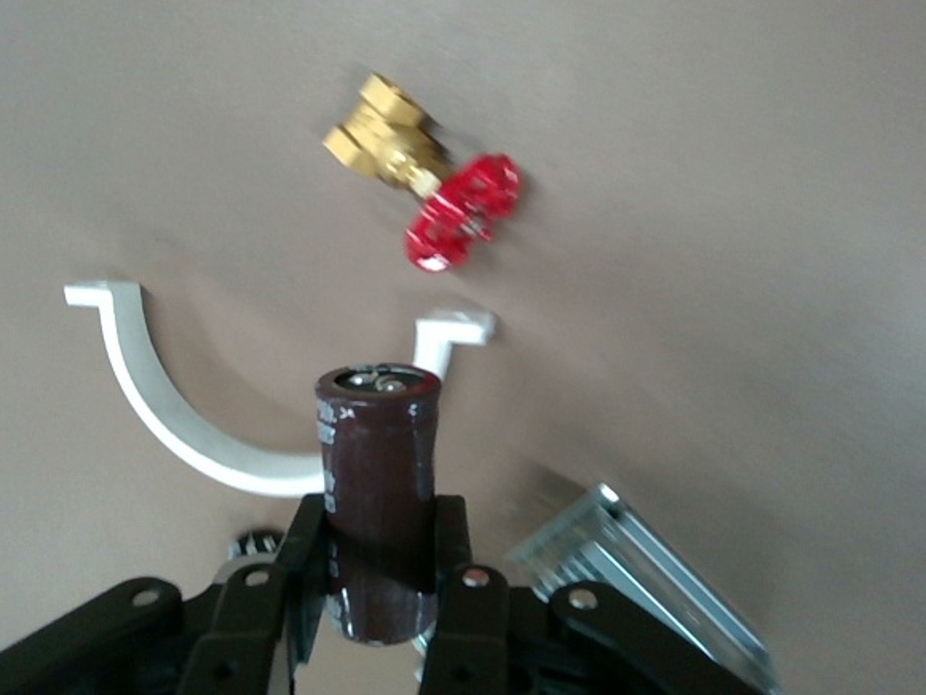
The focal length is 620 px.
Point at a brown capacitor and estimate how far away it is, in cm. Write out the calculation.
Location: (377, 408)
Endpoints: (378, 365), (378, 643)
Apparent size = 643 - 365 = 278 px
True size: about 6.5 cm
Distance = focal length * true size / apparent size = 620 * 6.5 / 278 = 14.5 cm
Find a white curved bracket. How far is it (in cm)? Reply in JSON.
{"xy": [240, 464], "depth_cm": 29.7}
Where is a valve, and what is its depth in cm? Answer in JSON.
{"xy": [380, 142], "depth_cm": 23.4}
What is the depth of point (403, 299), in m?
0.272
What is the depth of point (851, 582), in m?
0.254
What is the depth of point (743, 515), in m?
0.259
